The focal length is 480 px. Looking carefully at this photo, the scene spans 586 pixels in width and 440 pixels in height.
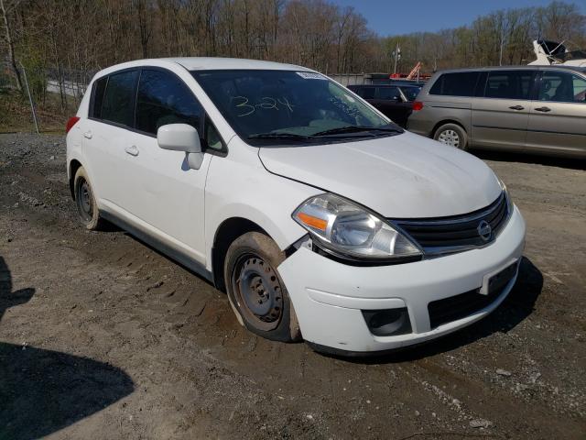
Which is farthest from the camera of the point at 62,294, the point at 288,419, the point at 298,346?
the point at 62,294

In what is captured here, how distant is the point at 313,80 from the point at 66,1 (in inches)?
814

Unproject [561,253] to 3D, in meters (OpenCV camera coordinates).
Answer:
(2.58, 0.32, 4.62)

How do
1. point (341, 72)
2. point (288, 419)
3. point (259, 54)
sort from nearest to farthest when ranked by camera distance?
1. point (288, 419)
2. point (259, 54)
3. point (341, 72)

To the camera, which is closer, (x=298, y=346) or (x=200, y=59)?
(x=298, y=346)

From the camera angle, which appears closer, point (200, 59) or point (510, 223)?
point (510, 223)

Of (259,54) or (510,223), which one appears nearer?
(510,223)

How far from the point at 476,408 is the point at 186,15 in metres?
38.5

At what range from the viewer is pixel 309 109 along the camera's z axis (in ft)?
12.2

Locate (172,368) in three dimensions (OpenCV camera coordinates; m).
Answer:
(-0.71, 0.88, 2.85)

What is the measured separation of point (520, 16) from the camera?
58.1 meters

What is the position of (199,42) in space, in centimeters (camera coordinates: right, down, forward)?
(-706, -1332, 3622)

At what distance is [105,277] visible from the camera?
13.7 ft

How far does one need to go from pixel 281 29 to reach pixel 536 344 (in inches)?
1639

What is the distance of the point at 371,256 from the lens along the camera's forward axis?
249 centimetres

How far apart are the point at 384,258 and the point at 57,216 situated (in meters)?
4.79

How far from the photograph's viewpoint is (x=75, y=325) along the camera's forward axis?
3.33m

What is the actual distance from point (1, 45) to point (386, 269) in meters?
20.7

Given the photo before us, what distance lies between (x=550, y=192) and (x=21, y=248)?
6.84 metres

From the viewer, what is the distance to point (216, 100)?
3.38 m

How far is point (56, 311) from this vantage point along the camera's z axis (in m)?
3.54

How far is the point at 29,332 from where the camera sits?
324cm

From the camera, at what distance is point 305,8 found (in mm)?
43156
